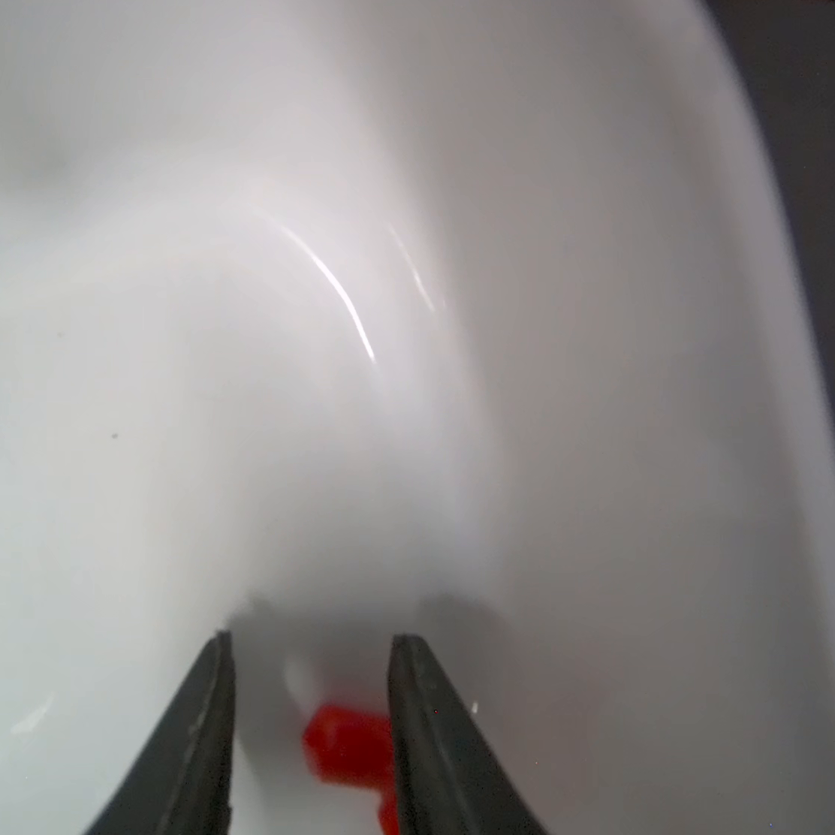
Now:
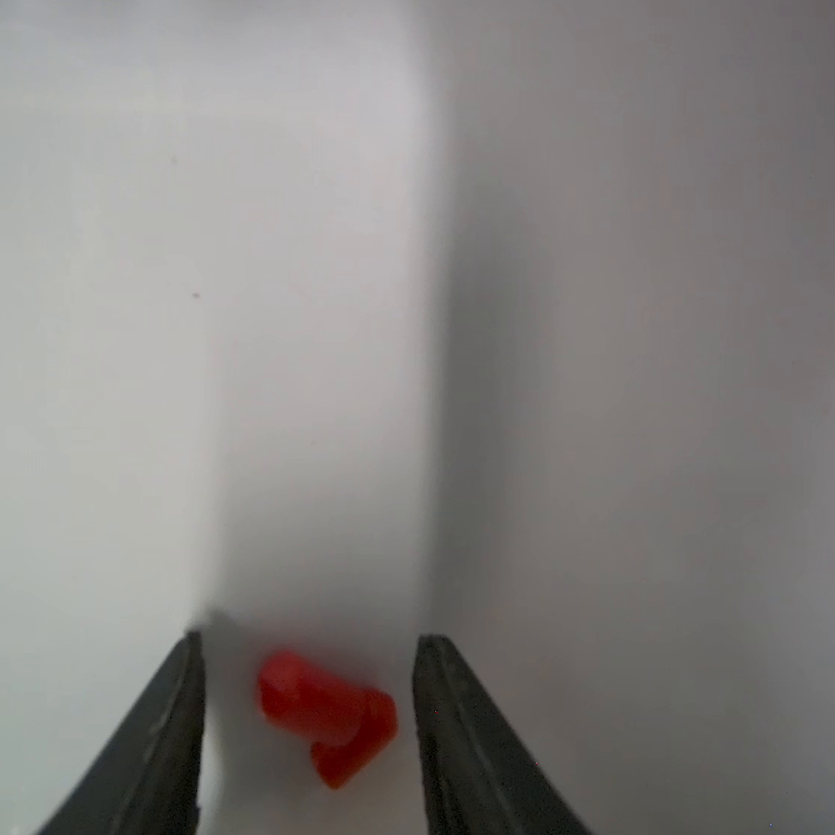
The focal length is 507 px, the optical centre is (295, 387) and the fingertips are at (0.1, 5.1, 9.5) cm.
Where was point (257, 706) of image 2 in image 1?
[308, 771]
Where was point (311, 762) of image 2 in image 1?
[378, 826]
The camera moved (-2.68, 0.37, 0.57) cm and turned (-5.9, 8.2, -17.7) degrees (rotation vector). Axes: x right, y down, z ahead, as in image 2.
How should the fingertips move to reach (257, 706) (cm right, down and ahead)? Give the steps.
In image 1: (308, 771)
Lens distortion: small
Corrected for the turn = (308, 771) rotated by (5.9, -8.2, 17.7) degrees = (133, 678)
Shift in x = 133 - 257 = -124 px
Pixels from centre = 133 - 295 = -162 px
Depth = (focal length * move right - pixels from centre * move ahead) / shift = (507 * (-2.68) - (-162) * 0.57) / (-124) = (-1358.76 - (-92.34)) / (-124) = -1266.42 / (-124) = 10.2 cm
Right of the camera ≈ -0.8 cm
Down from the camera ≈ 6.0 cm
Offset = (right, down, depth) - fingertips = (-0.8, 6.0, 10.2) - (0.1, 5.1, 9.5) = (-0.9, 0.9, 0.7) cm
Is that point where the fingertips would close? maybe
